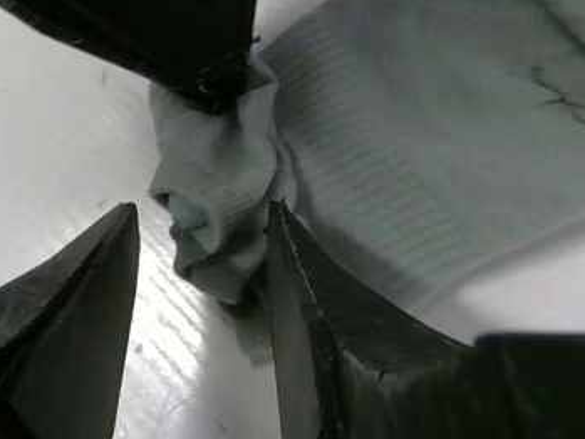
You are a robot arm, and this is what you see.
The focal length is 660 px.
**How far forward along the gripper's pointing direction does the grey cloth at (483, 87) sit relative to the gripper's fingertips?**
The grey cloth at (483, 87): 3.3 centimeters.

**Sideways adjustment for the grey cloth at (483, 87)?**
Estimate: 6.9 centimeters right.

